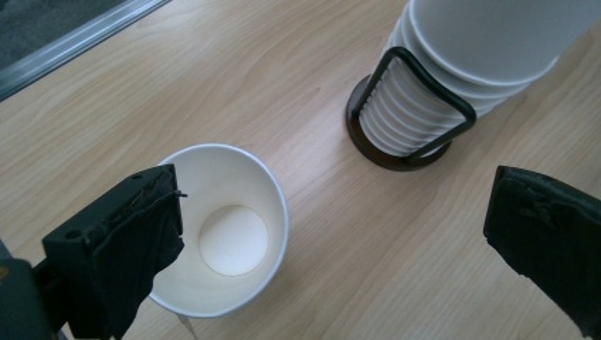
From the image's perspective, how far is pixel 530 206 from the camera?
6.9 centimetres

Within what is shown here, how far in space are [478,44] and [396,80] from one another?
6.2 cm

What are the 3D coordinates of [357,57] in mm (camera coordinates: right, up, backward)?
(62, 122, -331)

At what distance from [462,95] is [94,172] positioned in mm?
300

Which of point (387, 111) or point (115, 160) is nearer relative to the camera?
point (387, 111)

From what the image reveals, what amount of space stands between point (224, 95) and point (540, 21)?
252 mm

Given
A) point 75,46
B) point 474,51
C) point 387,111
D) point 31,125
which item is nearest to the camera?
point 474,51

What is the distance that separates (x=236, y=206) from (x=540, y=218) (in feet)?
0.773

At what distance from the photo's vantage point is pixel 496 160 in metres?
0.304

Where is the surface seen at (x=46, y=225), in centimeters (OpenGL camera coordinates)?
(-21.6, -4.7, -25.8)

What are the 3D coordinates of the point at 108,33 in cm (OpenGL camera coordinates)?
(-20.2, 14.4, -32.0)

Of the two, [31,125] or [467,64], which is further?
[31,125]

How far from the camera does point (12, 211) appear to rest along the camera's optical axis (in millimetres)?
260

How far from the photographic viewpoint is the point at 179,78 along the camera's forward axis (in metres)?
0.310

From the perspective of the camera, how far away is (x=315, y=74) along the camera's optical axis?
32.1 centimetres

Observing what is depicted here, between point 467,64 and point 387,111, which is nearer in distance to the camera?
point 467,64

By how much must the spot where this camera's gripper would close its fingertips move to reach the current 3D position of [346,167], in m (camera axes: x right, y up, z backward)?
(0.034, 0.004, -0.181)

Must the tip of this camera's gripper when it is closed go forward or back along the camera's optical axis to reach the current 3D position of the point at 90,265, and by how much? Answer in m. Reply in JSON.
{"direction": "back", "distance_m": 0.055}

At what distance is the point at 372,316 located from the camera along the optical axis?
0.254 m

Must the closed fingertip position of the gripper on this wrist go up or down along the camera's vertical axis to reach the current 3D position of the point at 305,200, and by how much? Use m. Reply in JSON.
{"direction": "down", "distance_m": 0.025}

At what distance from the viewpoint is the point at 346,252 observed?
0.879 ft

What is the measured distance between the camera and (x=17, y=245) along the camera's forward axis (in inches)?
9.93

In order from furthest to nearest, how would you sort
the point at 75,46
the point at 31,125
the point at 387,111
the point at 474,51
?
1. the point at 75,46
2. the point at 31,125
3. the point at 387,111
4. the point at 474,51

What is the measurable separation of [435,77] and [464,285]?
18.9 cm

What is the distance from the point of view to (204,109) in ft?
0.988

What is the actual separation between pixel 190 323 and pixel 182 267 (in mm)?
57

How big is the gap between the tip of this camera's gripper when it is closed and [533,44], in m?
0.117
